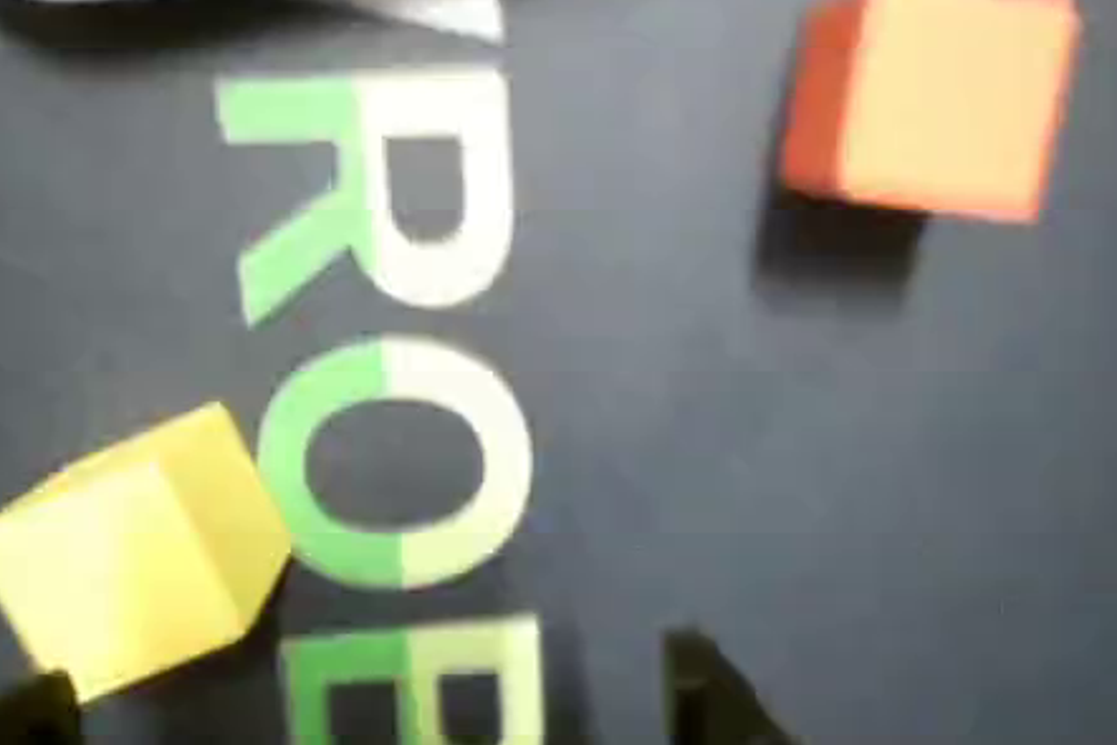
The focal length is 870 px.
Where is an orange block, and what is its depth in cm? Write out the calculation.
Location: (926, 107)
Endpoints: (803, 62), (1062, 107)
Size in the image = sqrt((1062 - 803)^2 + (107 - 62)^2) = 263 px
True size ≈ 3.0 cm
Distance = focal length * true size / size in the image = 870 * 3.0 / 263 = 9.9 cm
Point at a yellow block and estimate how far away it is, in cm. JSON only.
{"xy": [140, 561], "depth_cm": 10.4}
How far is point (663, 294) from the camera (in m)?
0.126
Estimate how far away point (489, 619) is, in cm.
13.5
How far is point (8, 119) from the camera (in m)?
0.114
